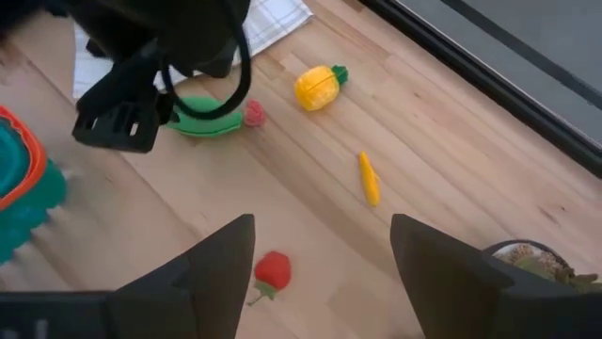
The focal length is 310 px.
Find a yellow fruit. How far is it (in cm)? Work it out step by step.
Location: (318, 83)
Opposite edges: (313, 68), (330, 101)
Span in the image = √((330 - 313)² + (101 - 68)²) = 37 px
True span ≈ 4.4 cm
Distance from the camera = focal length · true span / span in the image = 310 · 4.4 / 37 = 36.9 cm
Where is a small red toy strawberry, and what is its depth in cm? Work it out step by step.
Location: (273, 267)
Opposite edges: (256, 277), (288, 283)
Span in the image = √((288 - 256)² + (283 - 277)²) = 33 px
True span ≈ 3.5 cm
Distance from the camera = focal length · true span / span in the image = 310 · 3.5 / 33 = 32.9 cm
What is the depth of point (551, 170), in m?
0.385
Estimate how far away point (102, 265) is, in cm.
34.8
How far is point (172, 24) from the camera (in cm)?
13.8
